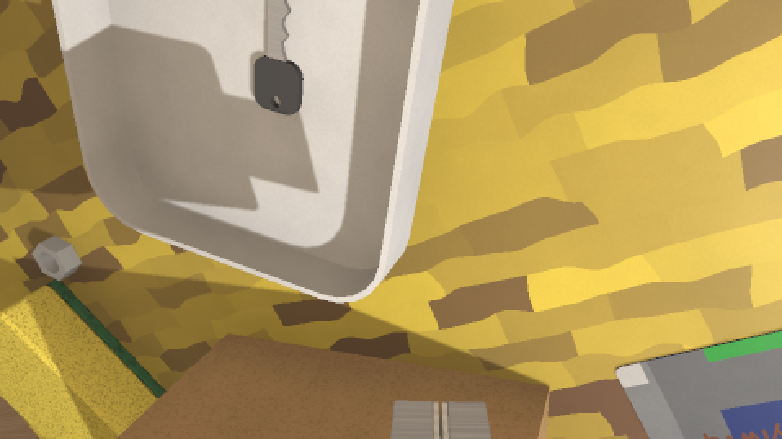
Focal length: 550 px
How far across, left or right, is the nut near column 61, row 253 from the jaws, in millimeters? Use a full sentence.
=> The side offset from the fingertips to the nut near column 61, row 253 works out to 185 mm to the left.
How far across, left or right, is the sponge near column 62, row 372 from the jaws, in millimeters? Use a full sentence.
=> The side offset from the fingertips to the sponge near column 62, row 372 works out to 188 mm to the left.
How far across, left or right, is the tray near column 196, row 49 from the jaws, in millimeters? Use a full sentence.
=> The side offset from the fingertips to the tray near column 196, row 49 works out to 84 mm to the left.
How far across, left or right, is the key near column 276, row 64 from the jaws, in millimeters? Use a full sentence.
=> The side offset from the fingertips to the key near column 276, row 64 works out to 52 mm to the left.
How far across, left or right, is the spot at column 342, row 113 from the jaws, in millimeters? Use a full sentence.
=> The side offset from the fingertips to the spot at column 342, row 113 works out to 30 mm to the left.
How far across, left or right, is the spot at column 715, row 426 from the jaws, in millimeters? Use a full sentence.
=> The side offset from the fingertips to the spot at column 715, row 426 works out to 109 mm to the right.
